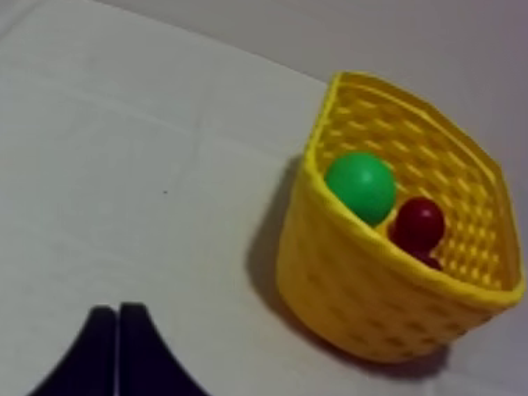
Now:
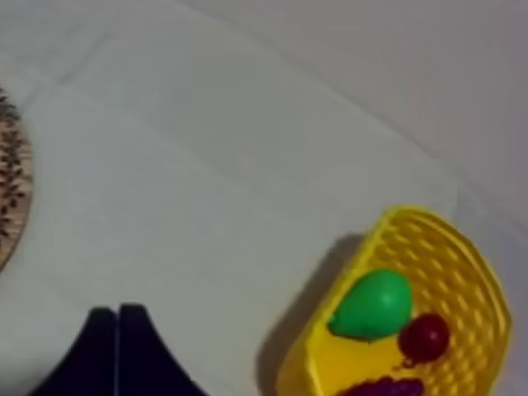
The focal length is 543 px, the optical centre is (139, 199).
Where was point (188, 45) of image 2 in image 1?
[94, 24]
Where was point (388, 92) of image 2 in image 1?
[297, 40]
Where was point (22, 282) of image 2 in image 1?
out of view
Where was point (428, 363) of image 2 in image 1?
[432, 251]
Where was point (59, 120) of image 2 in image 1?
out of view
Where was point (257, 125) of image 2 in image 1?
[178, 76]
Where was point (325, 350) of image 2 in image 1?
hidden
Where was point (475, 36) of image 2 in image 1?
out of view
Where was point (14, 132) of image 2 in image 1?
out of view
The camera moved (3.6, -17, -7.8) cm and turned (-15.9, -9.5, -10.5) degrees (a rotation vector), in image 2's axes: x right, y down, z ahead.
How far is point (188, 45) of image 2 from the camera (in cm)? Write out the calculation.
Match in image 1: (94, 24)
Lens distortion: too large to triangulate
Estimated depth ≈ 57.0 cm
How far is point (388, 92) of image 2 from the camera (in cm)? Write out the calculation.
Match in image 1: (297, 40)
Lens distortion: too large to triangulate
Estimated depth ≈ 56.8 cm
